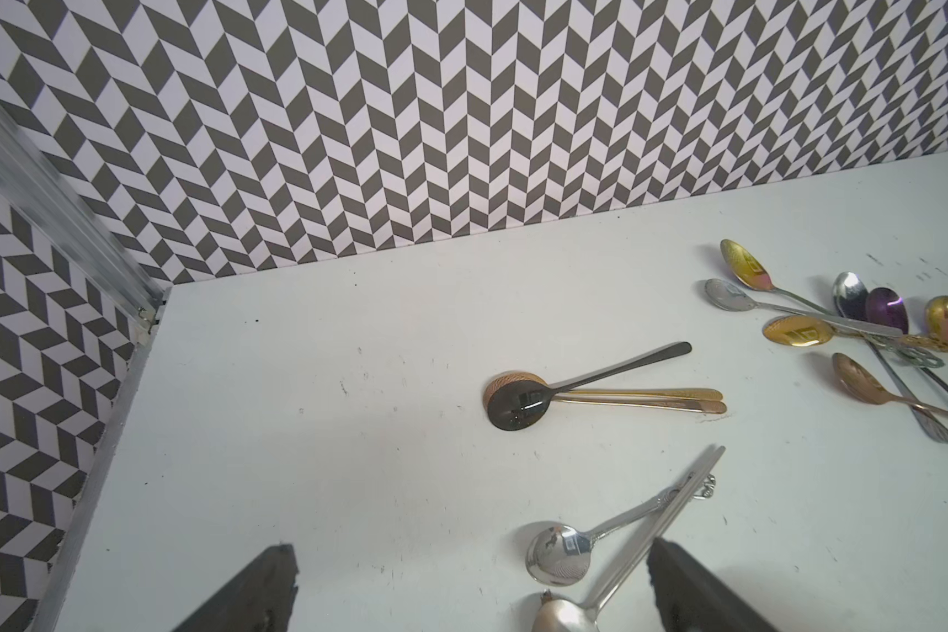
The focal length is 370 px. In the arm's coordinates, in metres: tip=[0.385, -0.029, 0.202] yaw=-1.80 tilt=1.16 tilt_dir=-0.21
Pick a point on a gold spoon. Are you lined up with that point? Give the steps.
Gold spoon: pixel (857, 378)
Spot straight below the gripper: (461, 621)
Gap right in the image ≈ 0.351 m
Gap up in the image ≈ 0.160 m
Image right, in the arm's axes = (cos(yaw), sin(yaw)) = (cos(-1.80), sin(-1.80)) = (-0.227, -0.974)
Image up, in the arm's axes = (-sin(yaw), cos(yaw)) = (0.974, -0.227)
Move = gap right * image right + gap up * image up = 0.351 * (-0.227, -0.974) + 0.160 * (0.974, -0.227) = (0.076, -0.378) m
Goal = tip + move = (0.385, -0.029) + (0.076, -0.378) = (0.461, -0.407) m
Distance to move = sqrt(0.076^2 + (-0.378)^2) = 0.386 m
Lined up (within 0.02 m)? 0.386 >= 0.02, so no
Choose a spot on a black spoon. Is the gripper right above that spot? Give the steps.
Black spoon: pixel (518, 404)
Spot straight below the gripper: (461, 621)
Gap right in the image ≈ 0.053 m
Gap up in the image ≈ 0.142 m
Image right, in the arm's axes = (cos(yaw), sin(yaw)) = (cos(-1.80), sin(-1.80)) = (-0.227, -0.974)
Image up, in the arm's axes = (-sin(yaw), cos(yaw)) = (0.974, -0.227)
Move = gap right * image right + gap up * image up = 0.053 * (-0.227, -0.974) + 0.142 * (0.974, -0.227) = (0.126, -0.084) m
Goal = tip + move = (0.385, -0.029) + (0.126, -0.084) = (0.511, -0.113) m
Distance to move = sqrt(0.126^2 + (-0.084)^2) = 0.151 m
Lined up (within 0.02 m)? 0.151 >= 0.02, so no
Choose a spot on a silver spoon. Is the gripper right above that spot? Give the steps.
Silver spoon: pixel (724, 293)
Spot straight below the gripper: (461, 621)
Gap right in the image ≈ 0.287 m
Gap up in the image ≈ 0.266 m
Image right, in the arm's axes = (cos(yaw), sin(yaw)) = (cos(-1.80), sin(-1.80)) = (-0.227, -0.974)
Image up, in the arm's axes = (-sin(yaw), cos(yaw)) = (0.974, -0.227)
Move = gap right * image right + gap up * image up = 0.287 * (-0.227, -0.974) + 0.266 * (0.974, -0.227) = (0.194, -0.340) m
Goal = tip + move = (0.385, -0.029) + (0.194, -0.340) = (0.579, -0.369) m
Distance to move = sqrt(0.194^2 + (-0.340)^2) = 0.391 m
Lined up (within 0.02 m)? 0.391 >= 0.02, so no
